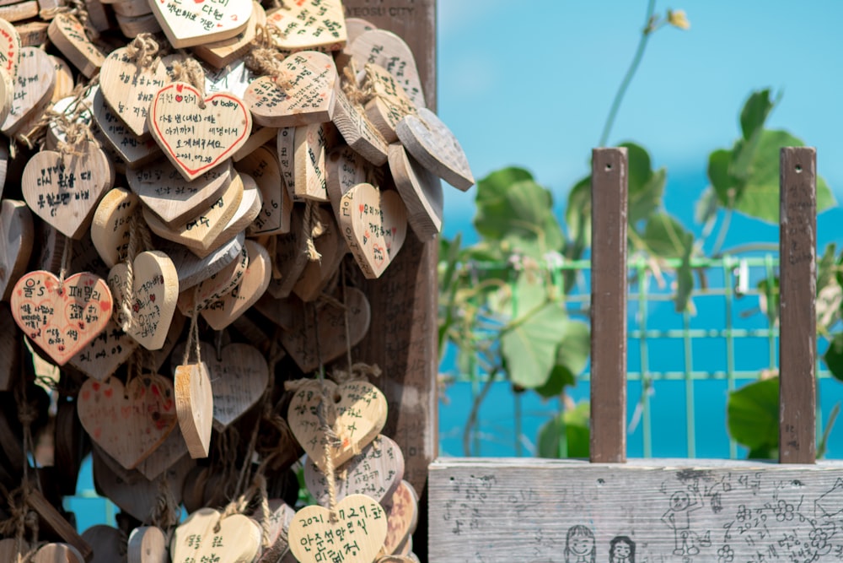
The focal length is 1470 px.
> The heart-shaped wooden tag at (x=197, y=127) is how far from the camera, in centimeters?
110.5 cm.
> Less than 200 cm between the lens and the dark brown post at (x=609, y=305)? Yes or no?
Yes.
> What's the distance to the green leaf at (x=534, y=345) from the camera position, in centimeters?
182.7 cm.
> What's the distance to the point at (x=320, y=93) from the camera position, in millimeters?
1118 mm.
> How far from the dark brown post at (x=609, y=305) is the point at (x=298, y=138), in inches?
12.5 in.
